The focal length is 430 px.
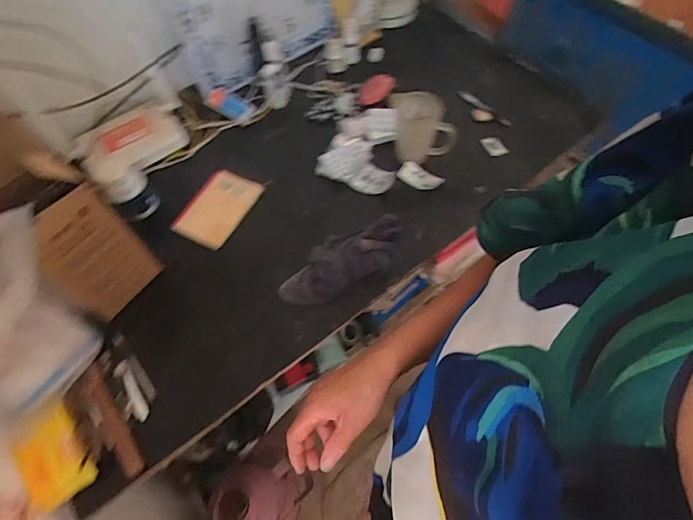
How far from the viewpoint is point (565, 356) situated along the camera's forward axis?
0.23m

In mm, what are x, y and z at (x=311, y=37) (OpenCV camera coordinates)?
(-82, -531, 1028)

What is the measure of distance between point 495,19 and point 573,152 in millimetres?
519

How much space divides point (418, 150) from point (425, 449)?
0.62m

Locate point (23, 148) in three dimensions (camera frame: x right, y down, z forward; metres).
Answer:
(-0.405, -0.139, 0.540)

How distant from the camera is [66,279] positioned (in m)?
0.58

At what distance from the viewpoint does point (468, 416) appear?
273mm

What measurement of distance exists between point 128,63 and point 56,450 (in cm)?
68.1

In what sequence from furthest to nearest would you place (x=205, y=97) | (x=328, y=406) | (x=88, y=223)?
(x=205, y=97)
(x=88, y=223)
(x=328, y=406)

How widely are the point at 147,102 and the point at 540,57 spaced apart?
87.1 centimetres

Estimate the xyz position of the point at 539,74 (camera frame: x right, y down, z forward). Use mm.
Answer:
(432, -414, 963)

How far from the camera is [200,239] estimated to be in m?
0.82

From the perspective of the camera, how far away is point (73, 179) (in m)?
0.56

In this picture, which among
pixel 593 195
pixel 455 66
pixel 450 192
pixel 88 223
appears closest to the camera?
pixel 593 195

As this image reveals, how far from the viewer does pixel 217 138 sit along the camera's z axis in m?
0.91

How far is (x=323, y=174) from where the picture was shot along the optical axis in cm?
84.7

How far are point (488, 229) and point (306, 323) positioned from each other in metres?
0.39

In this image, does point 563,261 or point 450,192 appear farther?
point 450,192

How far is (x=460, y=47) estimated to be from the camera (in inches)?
46.44

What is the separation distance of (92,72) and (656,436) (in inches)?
35.45

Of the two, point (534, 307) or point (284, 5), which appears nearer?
point (534, 307)

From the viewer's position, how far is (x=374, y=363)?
41.1 centimetres

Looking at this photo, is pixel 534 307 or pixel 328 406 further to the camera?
pixel 328 406
